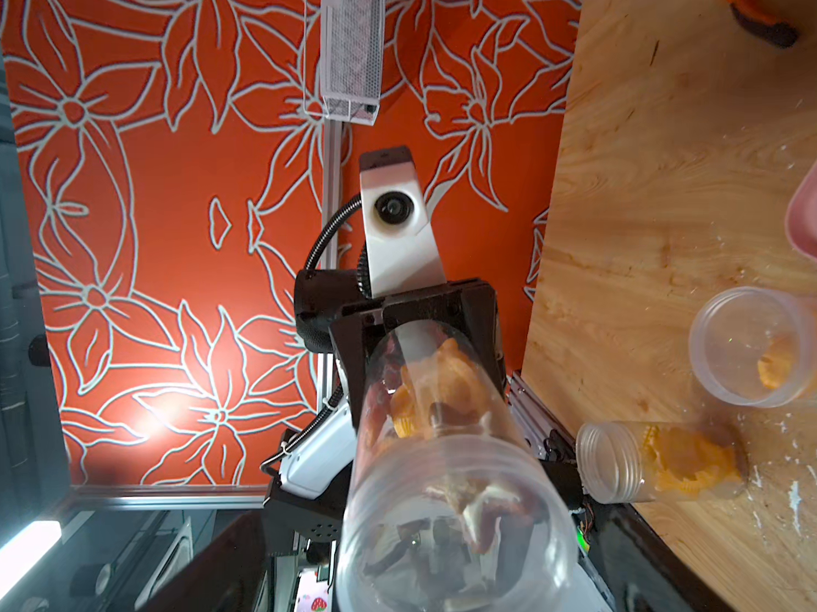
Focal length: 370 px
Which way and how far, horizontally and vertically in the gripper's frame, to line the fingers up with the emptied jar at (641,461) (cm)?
right: 16.9 cm, then down: 14.5 cm
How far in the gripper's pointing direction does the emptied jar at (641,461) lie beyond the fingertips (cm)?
approximately 16.4 cm
